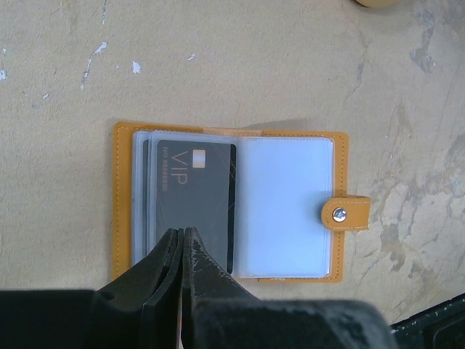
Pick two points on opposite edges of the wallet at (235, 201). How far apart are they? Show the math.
Physical size ~ 16.2 cm
Edges: (113, 199), (369, 204)
Apparent size = sqrt((369 - 113)**2 + (204 - 199)**2) = 256 px
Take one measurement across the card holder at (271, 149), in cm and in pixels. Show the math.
Physical size ~ 9.7 cm
Edges: (238, 277), (242, 130)
Apparent size = sqrt((242 - 238)**2 + (277 - 130)**2) = 147 px
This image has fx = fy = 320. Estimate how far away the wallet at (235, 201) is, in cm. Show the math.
Distance from the camera = focal length * physical size / apparent size = 320 * 16.2 / 256 = 20.2 cm
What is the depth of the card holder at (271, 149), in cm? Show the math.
Distance from the camera = focal length * physical size / apparent size = 320 * 9.7 / 147 = 21.1 cm
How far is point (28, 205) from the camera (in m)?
0.170
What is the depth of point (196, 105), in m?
0.206
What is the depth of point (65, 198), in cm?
17.8
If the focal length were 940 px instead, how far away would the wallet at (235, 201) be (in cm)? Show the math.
Distance from the camera = focal length * physical size / apparent size = 940 * 16.2 / 256 = 59.5 cm
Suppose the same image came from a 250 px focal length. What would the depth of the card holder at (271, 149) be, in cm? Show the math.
Distance from the camera = focal length * physical size / apparent size = 250 * 9.7 / 147 = 16.5 cm
